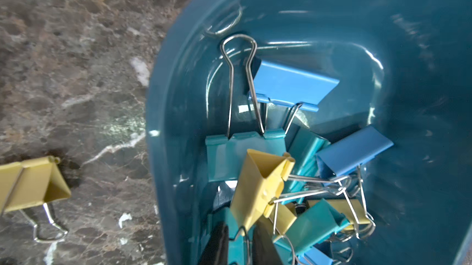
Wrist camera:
[request] Give me a length estimate for the teal clip located at <320, 222>. Measure in inches. Number only.
[reply] 1.5
